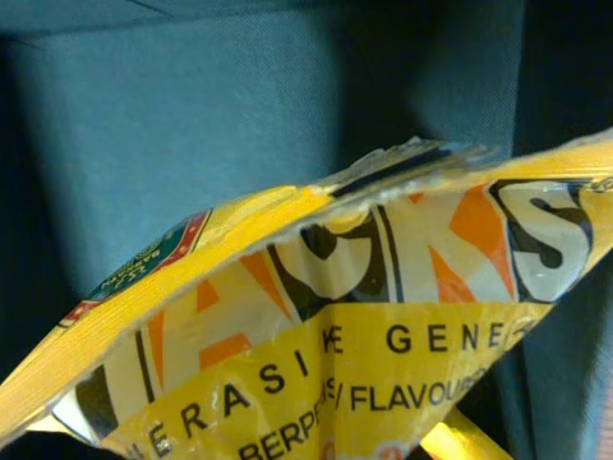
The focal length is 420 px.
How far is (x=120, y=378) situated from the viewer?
0.062 m

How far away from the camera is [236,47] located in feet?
0.474

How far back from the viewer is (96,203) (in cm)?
17.9

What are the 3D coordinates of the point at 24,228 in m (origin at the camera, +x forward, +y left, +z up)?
(0.166, 0.113, 0.001)

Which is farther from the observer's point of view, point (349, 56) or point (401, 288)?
point (349, 56)

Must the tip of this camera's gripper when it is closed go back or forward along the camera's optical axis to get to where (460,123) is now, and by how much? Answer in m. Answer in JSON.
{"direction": "forward", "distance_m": 0.045}

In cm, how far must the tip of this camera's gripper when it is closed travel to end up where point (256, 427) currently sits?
3.4

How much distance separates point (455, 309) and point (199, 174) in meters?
0.124

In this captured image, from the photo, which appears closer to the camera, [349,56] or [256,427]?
[256,427]

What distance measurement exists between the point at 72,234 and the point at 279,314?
158 mm

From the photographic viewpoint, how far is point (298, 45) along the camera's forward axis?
14.1 cm

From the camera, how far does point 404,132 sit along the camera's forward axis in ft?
0.474

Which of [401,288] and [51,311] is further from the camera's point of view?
[51,311]

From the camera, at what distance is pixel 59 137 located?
0.171 metres

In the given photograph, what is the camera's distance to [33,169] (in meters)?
0.170

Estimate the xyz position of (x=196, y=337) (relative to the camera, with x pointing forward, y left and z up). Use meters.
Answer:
(0.063, 0.017, -0.016)

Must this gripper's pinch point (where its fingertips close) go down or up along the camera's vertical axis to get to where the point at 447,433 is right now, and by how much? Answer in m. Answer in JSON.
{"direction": "down", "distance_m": 0.026}

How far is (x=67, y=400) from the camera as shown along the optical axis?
0.063m

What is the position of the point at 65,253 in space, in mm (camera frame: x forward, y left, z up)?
(184, 106, -10)

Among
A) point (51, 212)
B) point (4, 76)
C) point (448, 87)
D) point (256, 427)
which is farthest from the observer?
point (51, 212)

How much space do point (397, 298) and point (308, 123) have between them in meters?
0.098

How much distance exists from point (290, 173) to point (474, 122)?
0.221 feet

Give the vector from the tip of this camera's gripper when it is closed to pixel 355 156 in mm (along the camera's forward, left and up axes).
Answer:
(56, -17, 61)

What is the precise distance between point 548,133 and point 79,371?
139mm

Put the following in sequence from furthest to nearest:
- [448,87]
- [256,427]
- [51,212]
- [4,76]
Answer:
[51,212]
[4,76]
[448,87]
[256,427]

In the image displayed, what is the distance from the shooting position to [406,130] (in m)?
0.144

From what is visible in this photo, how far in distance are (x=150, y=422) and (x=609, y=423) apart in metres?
0.196
